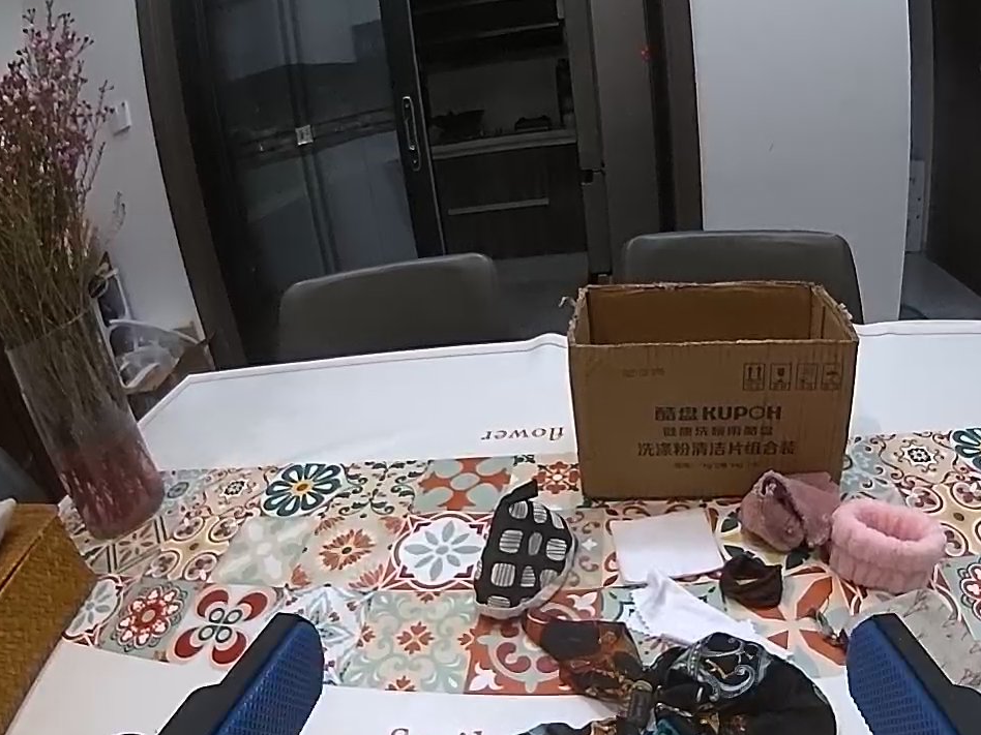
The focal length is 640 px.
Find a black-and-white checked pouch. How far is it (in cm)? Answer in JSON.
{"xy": [526, 558], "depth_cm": 45.1}
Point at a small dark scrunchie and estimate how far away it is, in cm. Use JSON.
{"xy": [750, 576], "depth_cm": 46.0}
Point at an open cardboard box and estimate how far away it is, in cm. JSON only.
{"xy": [712, 388], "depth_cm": 48.3}
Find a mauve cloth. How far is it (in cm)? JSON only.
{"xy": [784, 509], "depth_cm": 45.8}
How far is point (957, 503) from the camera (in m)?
0.501
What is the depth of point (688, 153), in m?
1.470
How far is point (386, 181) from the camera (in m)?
1.634
